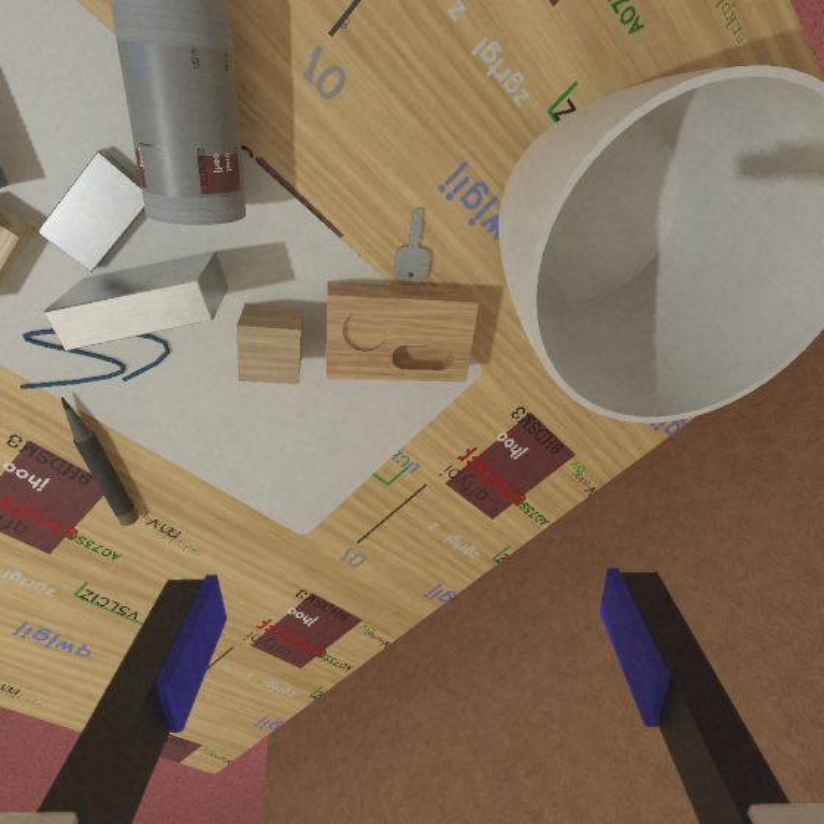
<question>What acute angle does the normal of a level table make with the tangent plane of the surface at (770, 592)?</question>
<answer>0°.</answer>
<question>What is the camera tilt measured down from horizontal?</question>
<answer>58°.</answer>
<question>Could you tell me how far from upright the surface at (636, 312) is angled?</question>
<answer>12°.</answer>
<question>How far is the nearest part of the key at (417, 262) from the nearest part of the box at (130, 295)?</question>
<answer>12.1 centimetres.</answer>
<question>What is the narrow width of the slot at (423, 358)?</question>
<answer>2.0 centimetres.</answer>
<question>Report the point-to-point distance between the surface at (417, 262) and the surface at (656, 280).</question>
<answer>18.3 centimetres.</answer>
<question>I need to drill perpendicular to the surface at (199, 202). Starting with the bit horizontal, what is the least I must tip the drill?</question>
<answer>74°.</answer>
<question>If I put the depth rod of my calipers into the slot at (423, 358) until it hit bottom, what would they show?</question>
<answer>1.6 centimetres.</answer>
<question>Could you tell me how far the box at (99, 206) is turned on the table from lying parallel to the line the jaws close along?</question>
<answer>42°.</answer>
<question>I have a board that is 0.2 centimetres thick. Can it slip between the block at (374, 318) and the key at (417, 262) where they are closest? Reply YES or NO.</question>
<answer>YES.</answer>
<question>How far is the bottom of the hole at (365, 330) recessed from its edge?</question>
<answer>0.4 centimetres.</answer>
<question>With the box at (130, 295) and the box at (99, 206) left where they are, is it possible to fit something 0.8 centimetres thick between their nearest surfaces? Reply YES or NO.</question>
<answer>NO.</answer>
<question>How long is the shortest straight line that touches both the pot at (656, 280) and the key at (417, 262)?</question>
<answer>5.1 centimetres.</answer>
